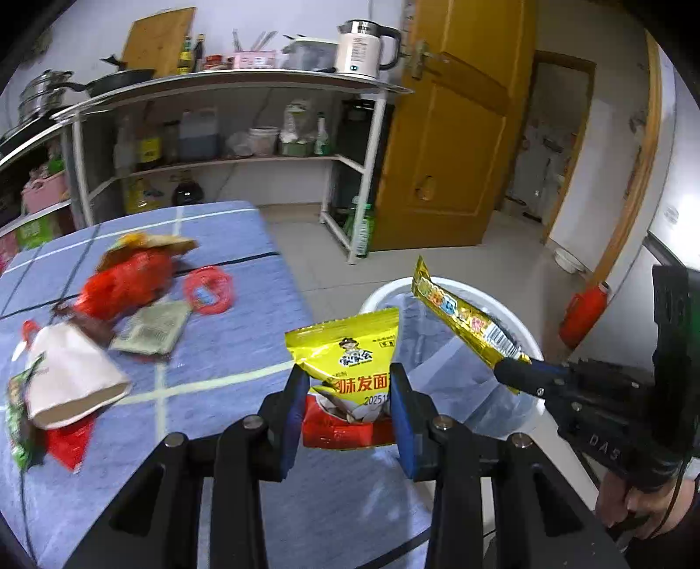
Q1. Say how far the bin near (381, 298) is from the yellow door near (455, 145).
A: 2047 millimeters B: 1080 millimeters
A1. B

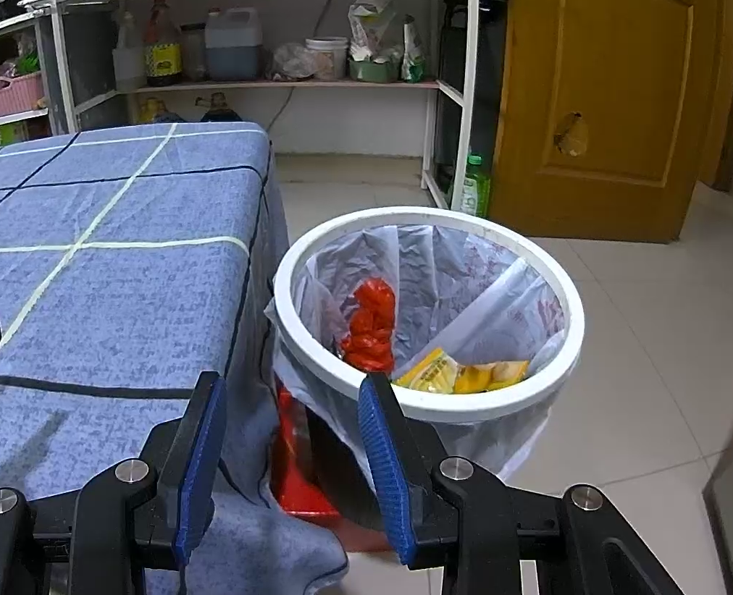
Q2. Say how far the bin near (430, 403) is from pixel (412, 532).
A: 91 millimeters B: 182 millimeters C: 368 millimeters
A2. B

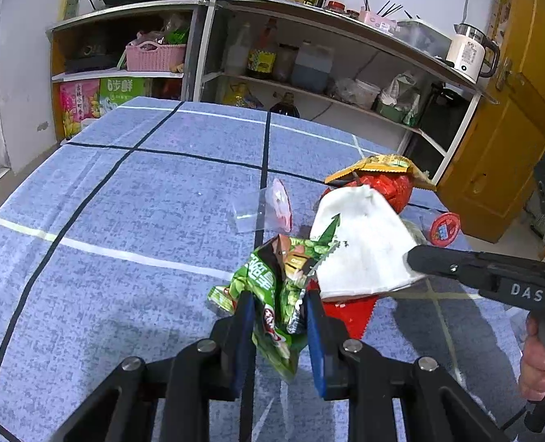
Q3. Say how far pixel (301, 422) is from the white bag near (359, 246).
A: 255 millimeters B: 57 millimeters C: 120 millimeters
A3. C

